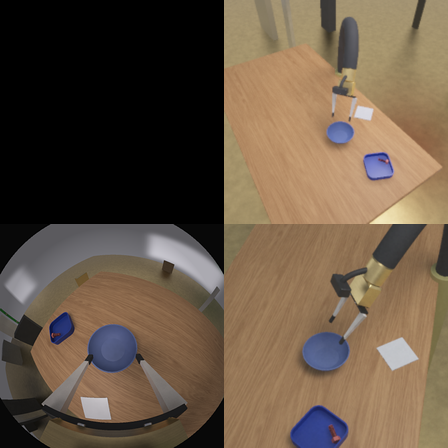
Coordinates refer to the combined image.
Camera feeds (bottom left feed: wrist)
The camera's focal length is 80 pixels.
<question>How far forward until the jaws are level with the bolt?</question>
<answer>120 mm</answer>
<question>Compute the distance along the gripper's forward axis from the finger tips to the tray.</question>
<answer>149 mm</answer>
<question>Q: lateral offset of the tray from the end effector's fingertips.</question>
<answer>211 mm left</answer>
